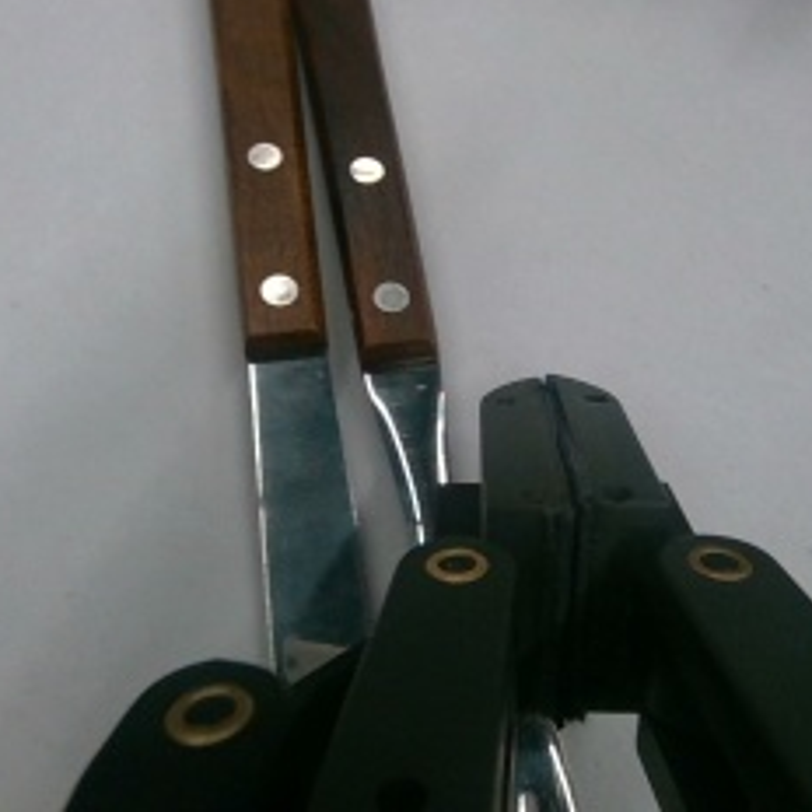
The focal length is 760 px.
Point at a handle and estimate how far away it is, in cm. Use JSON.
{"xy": [341, 8], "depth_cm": 15.1}
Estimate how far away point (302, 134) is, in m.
0.138
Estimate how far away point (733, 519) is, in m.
0.126
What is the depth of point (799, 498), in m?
0.129
